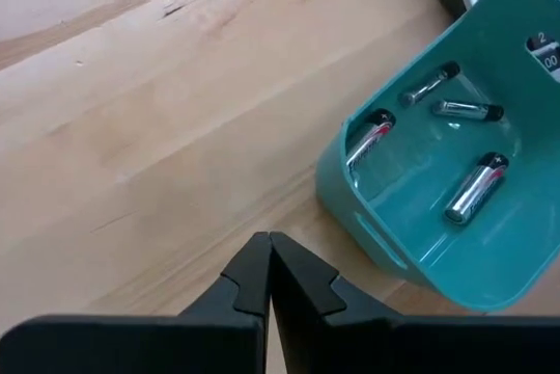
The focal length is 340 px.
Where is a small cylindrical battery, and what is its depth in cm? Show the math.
Location: (480, 183)
Edges: (451, 221), (501, 155)
Apparent span = √((501 - 451)² + (221 - 155)²) = 83 px
Actual span ≈ 5.3 cm
Distance = focal length · actual span / apparent span = 340 · 5.3 / 83 = 21.7 cm
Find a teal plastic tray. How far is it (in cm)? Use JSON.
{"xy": [480, 261], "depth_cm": 17.9}
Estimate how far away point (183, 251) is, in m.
0.184
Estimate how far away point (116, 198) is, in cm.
18.3
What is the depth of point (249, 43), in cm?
21.0
